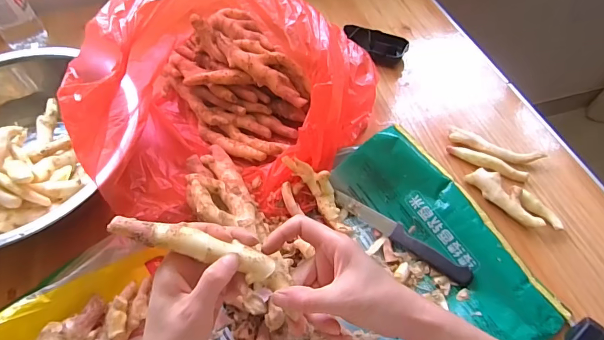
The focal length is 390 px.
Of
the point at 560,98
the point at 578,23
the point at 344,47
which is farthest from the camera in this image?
the point at 560,98

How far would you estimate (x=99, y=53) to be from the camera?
1.376 feet

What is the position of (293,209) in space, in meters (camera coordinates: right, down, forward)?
(-0.009, 0.045, 0.447)

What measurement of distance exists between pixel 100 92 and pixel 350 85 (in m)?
0.283

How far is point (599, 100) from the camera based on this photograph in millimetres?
1569

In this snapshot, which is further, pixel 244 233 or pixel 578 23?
pixel 578 23

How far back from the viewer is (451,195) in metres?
0.438

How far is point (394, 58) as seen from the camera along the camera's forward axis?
2.022 feet

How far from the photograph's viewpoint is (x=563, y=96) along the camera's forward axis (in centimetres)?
165.8

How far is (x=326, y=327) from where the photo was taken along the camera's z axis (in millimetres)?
328

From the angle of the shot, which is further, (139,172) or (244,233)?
(139,172)

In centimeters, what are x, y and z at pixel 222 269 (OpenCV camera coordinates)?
(-6.3, 7.9, 31.2)

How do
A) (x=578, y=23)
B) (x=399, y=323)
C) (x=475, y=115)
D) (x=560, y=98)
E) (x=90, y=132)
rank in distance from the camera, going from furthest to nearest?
1. (x=560, y=98)
2. (x=578, y=23)
3. (x=475, y=115)
4. (x=90, y=132)
5. (x=399, y=323)

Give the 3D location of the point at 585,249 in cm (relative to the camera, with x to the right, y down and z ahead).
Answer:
(31.6, 8.9, 43.8)

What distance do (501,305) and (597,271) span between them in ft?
0.418

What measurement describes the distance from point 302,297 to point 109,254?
229mm

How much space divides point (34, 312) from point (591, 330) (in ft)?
1.594

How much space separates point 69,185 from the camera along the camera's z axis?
0.439m

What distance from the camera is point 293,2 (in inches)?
18.15

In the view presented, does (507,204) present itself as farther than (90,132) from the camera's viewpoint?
Yes

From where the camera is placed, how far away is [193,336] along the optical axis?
304mm

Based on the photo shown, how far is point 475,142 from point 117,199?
439 millimetres

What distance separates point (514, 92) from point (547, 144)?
10.1 cm
